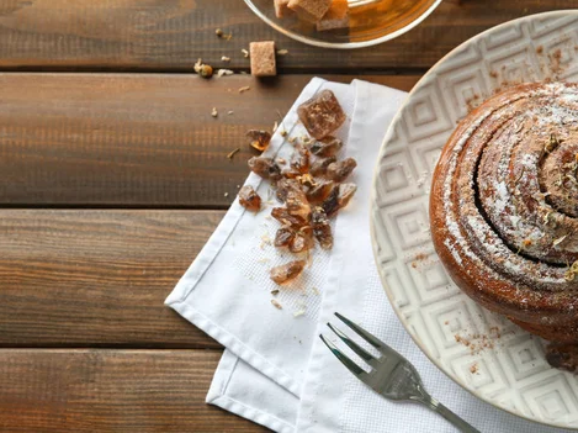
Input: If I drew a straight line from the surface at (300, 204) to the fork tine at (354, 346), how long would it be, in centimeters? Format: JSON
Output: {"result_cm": 9.1}
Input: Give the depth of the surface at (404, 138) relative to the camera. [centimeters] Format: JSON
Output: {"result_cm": 67.1}
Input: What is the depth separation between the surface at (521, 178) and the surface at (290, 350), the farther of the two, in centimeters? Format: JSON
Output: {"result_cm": 9.9}
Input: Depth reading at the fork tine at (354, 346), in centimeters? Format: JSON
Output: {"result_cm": 67.9}
